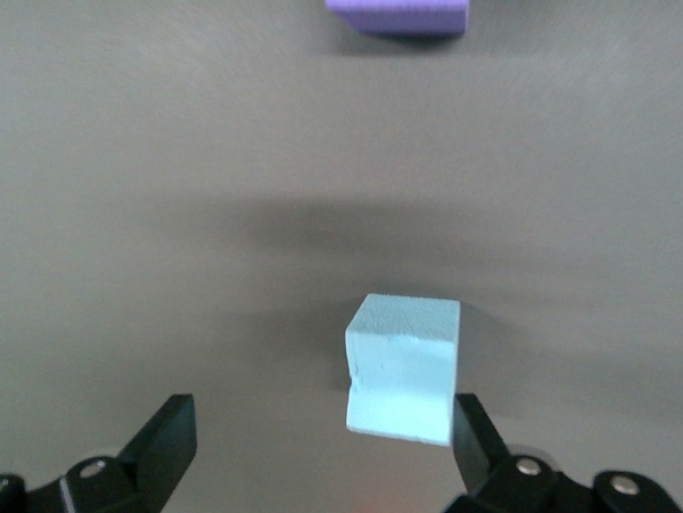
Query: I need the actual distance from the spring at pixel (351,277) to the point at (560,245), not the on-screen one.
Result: not in this picture
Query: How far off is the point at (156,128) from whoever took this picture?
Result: 29.9 centimeters
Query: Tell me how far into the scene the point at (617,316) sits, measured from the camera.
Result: 25.6 centimeters
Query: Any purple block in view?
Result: yes
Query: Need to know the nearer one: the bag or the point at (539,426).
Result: no bag visible
